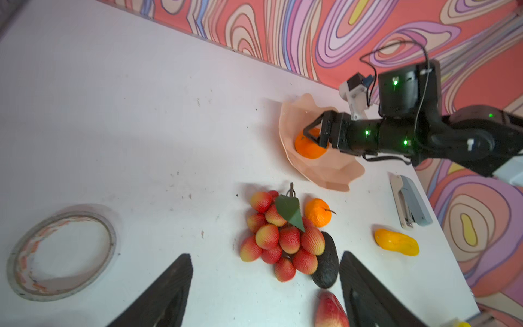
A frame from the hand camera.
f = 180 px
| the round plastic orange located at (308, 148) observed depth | 433 millimeters. |
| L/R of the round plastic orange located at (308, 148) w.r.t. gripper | Right. |
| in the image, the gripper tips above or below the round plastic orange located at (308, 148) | Below. |
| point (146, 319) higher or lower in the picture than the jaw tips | Lower. |
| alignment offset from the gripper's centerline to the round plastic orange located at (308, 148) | 114 millimeters to the right; 83 millimeters down. |
